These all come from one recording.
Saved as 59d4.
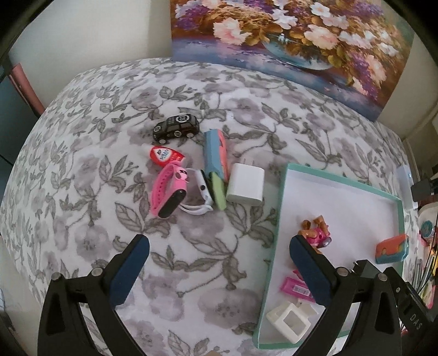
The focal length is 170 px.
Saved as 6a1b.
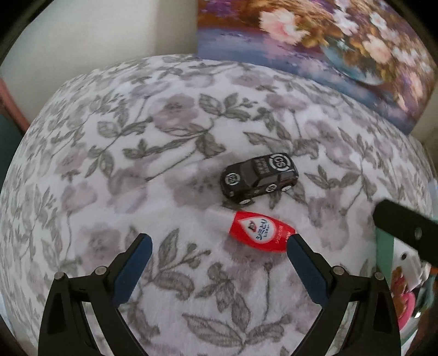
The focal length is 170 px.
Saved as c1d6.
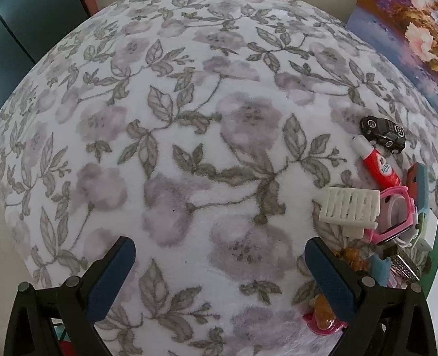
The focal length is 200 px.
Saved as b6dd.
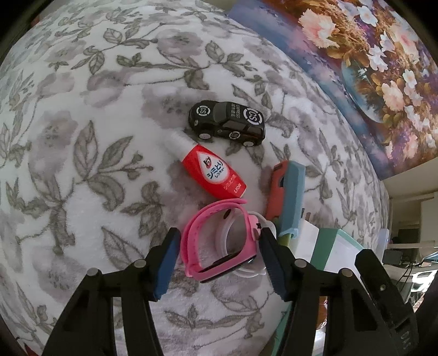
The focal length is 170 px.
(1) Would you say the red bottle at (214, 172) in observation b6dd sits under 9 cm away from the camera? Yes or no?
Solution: No.
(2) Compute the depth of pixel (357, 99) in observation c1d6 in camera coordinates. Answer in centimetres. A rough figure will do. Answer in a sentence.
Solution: That's 21 cm.
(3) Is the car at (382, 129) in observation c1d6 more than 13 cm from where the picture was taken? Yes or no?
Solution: Yes.
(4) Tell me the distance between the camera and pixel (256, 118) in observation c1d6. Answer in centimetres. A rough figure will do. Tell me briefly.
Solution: Maybe 19 cm.
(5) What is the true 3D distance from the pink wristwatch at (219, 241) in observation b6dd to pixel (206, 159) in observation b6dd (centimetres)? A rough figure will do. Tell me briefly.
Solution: Somewhere around 6 cm.
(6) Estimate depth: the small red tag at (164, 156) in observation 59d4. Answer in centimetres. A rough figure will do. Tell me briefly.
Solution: Roughly 21 cm from the viewpoint.
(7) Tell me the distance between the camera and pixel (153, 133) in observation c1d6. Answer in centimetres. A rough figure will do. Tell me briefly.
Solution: Roughly 19 cm.
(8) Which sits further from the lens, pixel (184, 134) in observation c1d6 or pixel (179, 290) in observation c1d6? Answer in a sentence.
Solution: That would be pixel (184, 134) in observation c1d6.
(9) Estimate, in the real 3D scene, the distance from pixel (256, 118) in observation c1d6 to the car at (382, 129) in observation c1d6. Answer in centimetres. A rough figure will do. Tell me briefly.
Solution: Looks like 16 cm.
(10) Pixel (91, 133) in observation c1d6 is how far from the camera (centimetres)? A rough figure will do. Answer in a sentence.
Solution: Pixel (91, 133) in observation c1d6 sits about 19 cm away.
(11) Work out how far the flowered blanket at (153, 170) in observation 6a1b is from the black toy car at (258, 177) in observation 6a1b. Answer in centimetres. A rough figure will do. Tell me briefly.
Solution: approx 10 cm
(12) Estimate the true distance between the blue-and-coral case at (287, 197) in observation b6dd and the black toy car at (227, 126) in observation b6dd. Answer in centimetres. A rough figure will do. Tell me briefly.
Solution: Estimated: 8 cm.
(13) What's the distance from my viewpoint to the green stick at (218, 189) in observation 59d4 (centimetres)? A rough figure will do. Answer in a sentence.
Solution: The depth is 19 cm.
